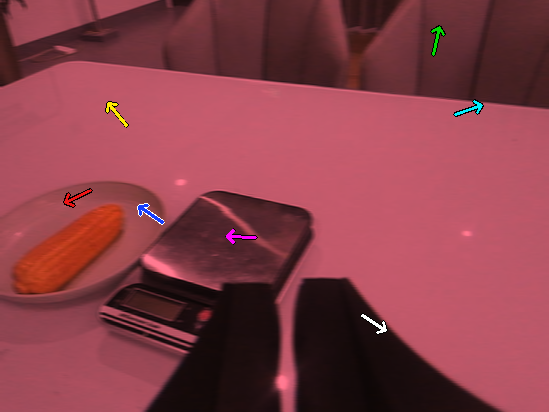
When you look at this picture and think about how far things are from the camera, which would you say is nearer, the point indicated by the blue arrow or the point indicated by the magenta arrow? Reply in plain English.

Of the two, the point indicated by the blue arrow and the point indicated by the magenta arrow, the one nearest the camera is the point indicated by the magenta arrow.

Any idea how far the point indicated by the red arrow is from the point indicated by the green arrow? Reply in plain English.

The actual distance between the point indicated by the red arrow and the point indicated by the green arrow is close to 89.4 cm.

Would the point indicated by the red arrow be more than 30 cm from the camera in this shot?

yes

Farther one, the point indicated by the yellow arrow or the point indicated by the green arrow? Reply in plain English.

As for the point indicated by the yellow arrow and the point indicated by the green arrow, the farther away is the point indicated by the green arrow.

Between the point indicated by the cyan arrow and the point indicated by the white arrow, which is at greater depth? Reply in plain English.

Between the point indicated by the cyan arrow and the point indicated by the white arrow, the more distant from the lens is the point indicated by the cyan arrow.

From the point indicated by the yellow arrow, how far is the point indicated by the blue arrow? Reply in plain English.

The point indicated by the yellow arrow and the point indicated by the blue arrow are 40.3 cm apart.

